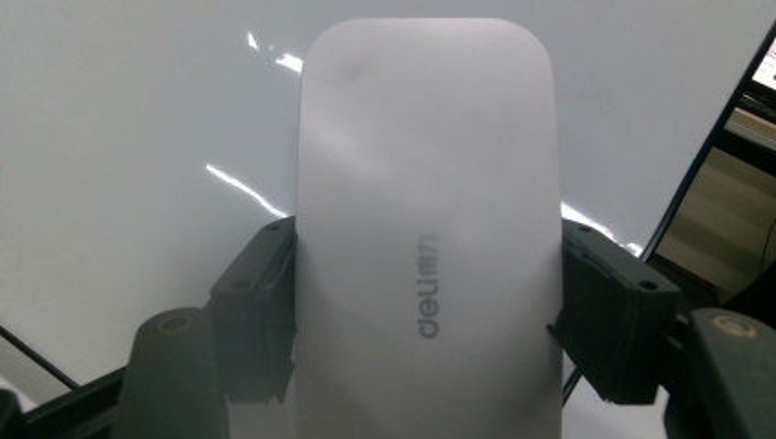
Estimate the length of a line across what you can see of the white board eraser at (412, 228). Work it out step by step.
Physical span ≈ 5.8 cm
Edge pixels: (297, 228), (559, 228)
Span in pixels = 559 - 297 = 262 px
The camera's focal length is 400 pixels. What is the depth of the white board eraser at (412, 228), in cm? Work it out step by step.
Distance = focal length · physical span / span in pixels = 400 · 5.8 / 262 = 8.9 cm
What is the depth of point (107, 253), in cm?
16.2
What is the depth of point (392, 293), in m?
0.086
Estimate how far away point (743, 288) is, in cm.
126.8
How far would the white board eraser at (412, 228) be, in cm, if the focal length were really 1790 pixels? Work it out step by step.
Distance = focal length · physical span / span in pixels = 1790 · 5.8 / 262 = 39.6 cm
